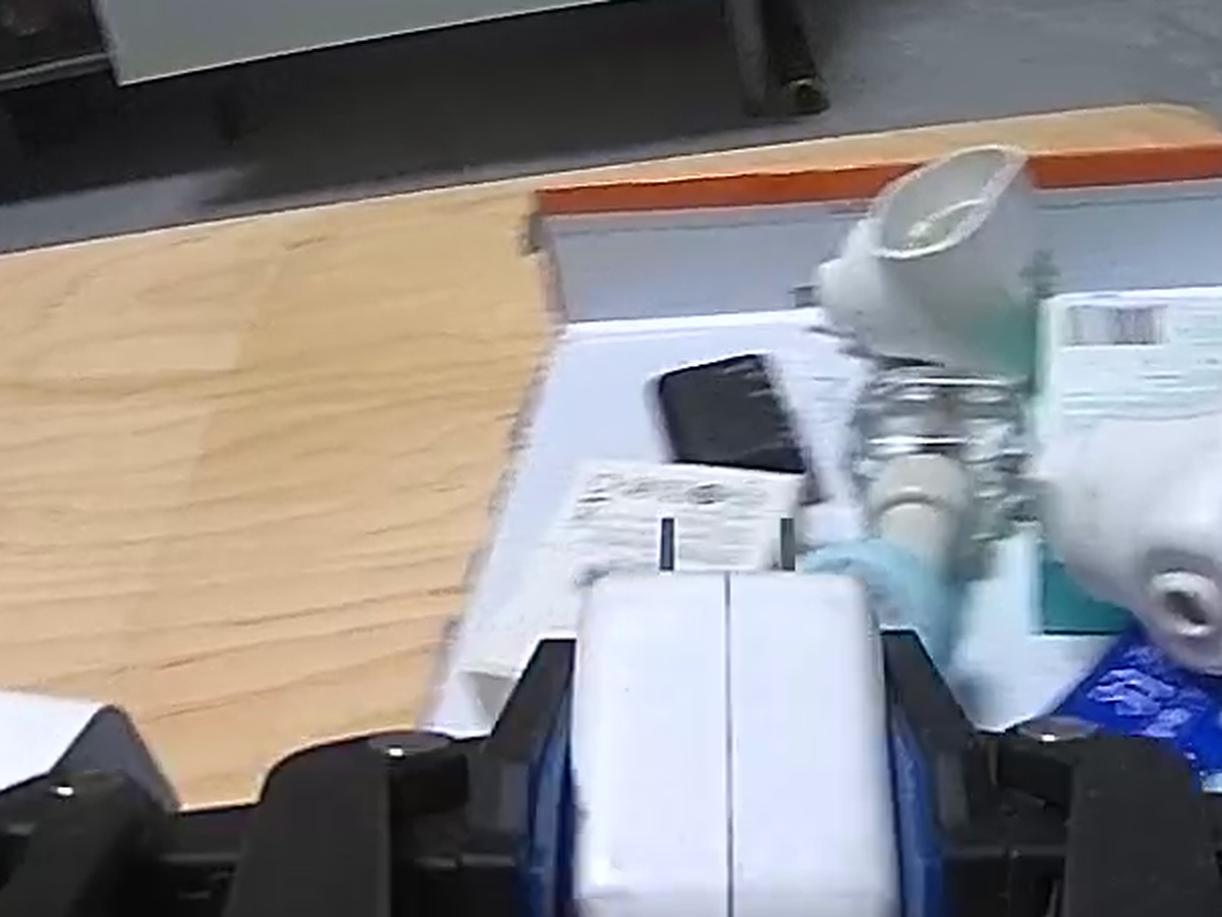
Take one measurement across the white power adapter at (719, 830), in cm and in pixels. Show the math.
Actual size ≈ 2.3 cm
Opposite edges: (573, 830), (895, 830)
Size in pixels = 895 − 573 = 322 px
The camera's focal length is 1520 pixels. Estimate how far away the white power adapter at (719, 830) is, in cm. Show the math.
Depth = focal length × actual size / size in pixels = 1520 × 2.3 / 322 = 10.9 cm
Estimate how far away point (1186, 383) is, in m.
0.361
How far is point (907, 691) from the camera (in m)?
0.120
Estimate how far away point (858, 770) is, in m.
0.109
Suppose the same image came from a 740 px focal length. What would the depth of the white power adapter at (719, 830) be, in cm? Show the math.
Depth = focal length × actual size / size in pixels = 740 × 2.3 / 322 = 5.3 cm
